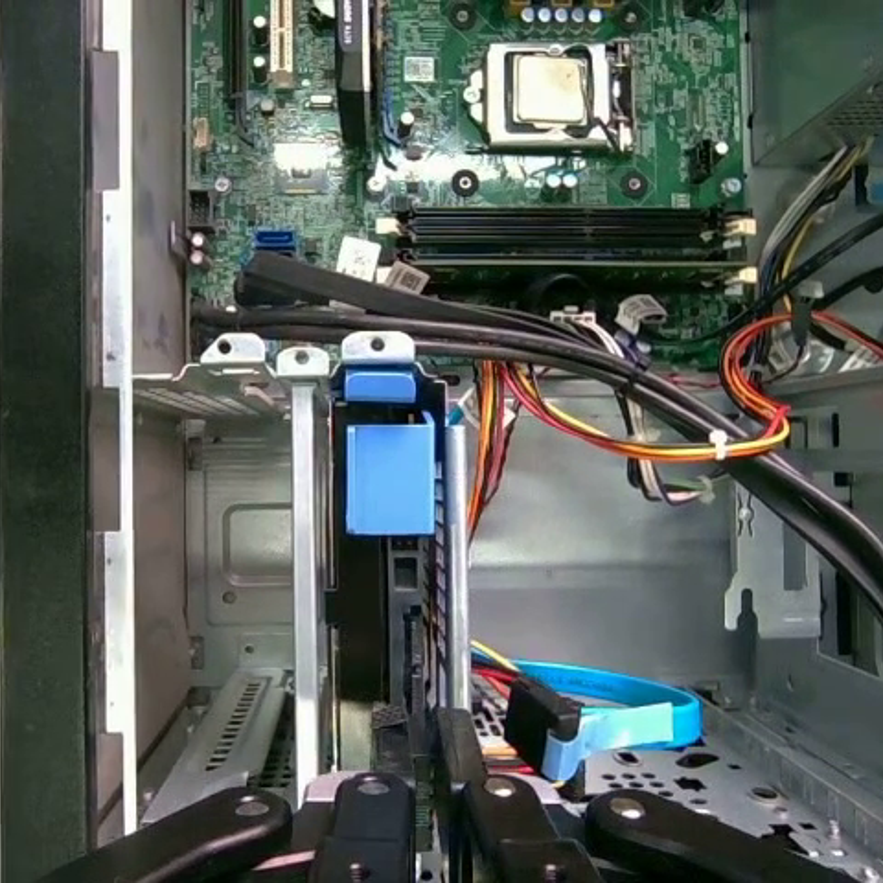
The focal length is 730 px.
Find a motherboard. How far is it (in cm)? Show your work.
Location: (528, 155)
Edges: (188, 168), (742, 168)
Size in pixels = 742 − 188 = 554 px
Actual size ≈ 24.4 cm
Distance = focal length × actual size / size in pixels = 730 × 24.4 / 554 = 32.2 cm
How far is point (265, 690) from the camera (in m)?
0.292
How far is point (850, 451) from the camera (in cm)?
25.5
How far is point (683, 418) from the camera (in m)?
0.247
